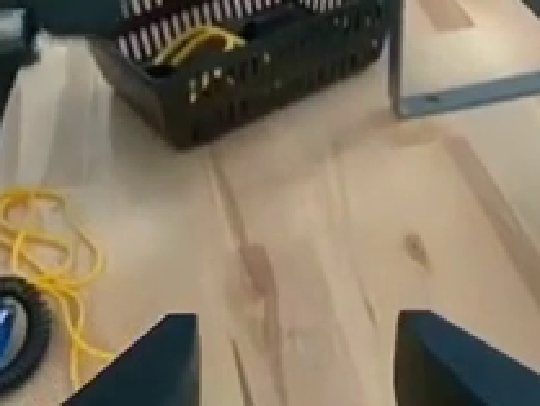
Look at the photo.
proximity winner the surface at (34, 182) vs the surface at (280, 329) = The surface at (280, 329).
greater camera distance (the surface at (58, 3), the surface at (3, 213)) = The surface at (3, 213).
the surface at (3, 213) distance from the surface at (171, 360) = 32.8cm.
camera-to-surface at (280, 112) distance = 44.0cm.
